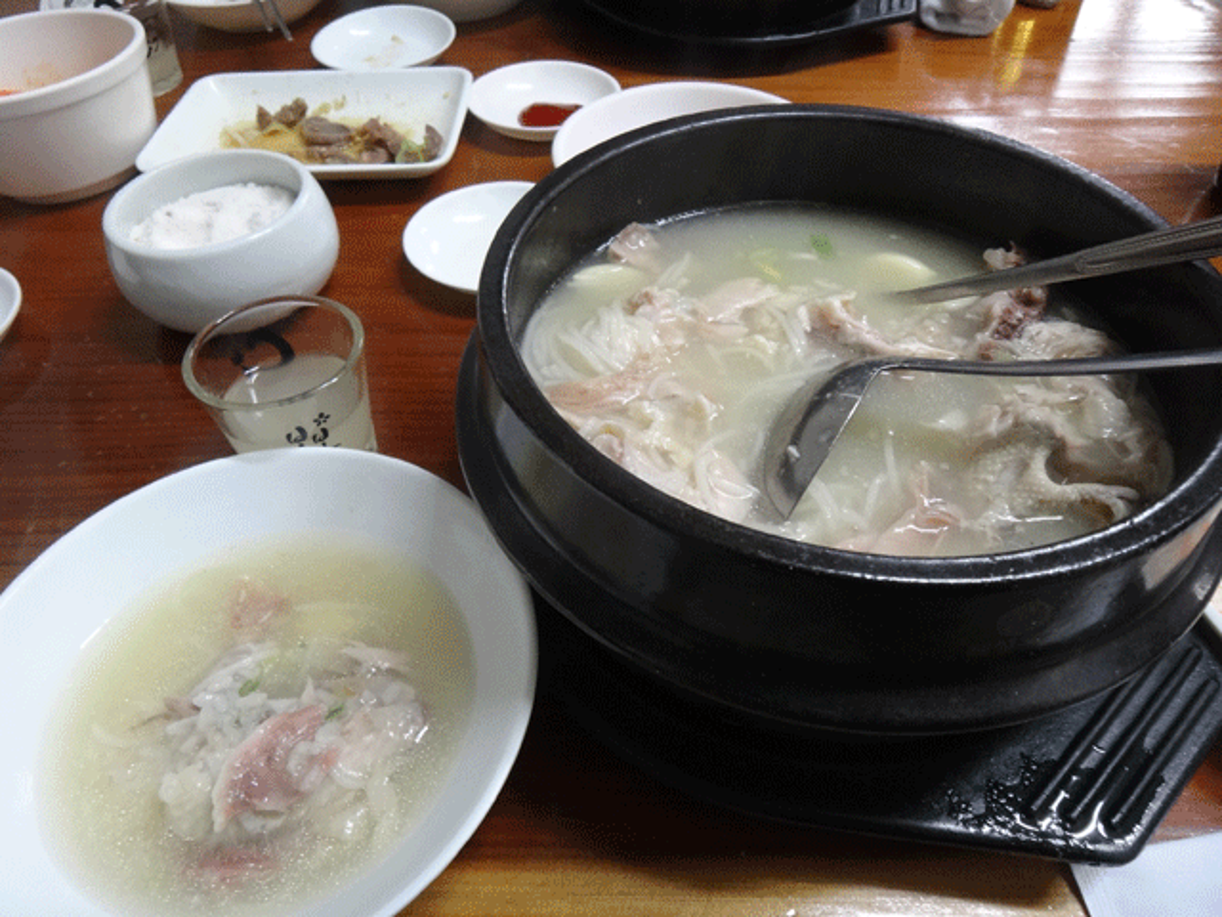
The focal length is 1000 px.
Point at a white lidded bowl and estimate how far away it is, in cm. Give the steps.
Location: (226, 260)
Opposite edges: (107, 258), (335, 222)
Size in pixels = sqrt((335 - 107)^2 + (258 - 222)^2) = 231 px
True size: about 9.1 cm
Depth = focal length * true size / size in pixels = 1000 * 9.1 / 231 = 39.4 cm
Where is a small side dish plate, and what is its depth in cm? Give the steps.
Location: (319, 90)
Opposite edges: (163, 121), (464, 102)
Size in pixels = sqrt((464 - 163)^2 + (121 - 102)^2) = 302 px
True size: about 16.4 cm
Depth = focal length * true size / size in pixels = 1000 * 16.4 / 302 = 54.3 cm
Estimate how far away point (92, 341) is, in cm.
42.8
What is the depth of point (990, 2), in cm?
60.4
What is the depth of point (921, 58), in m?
0.602
